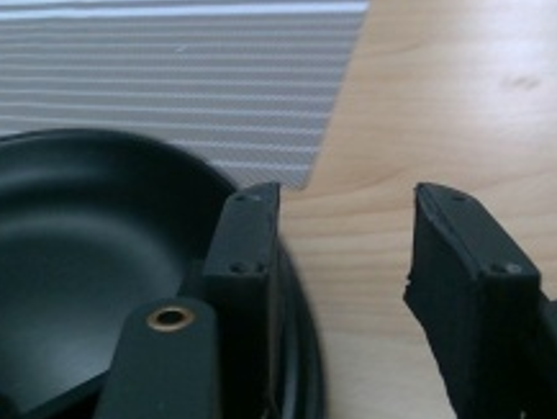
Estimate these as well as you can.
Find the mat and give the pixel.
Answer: (119, 29)
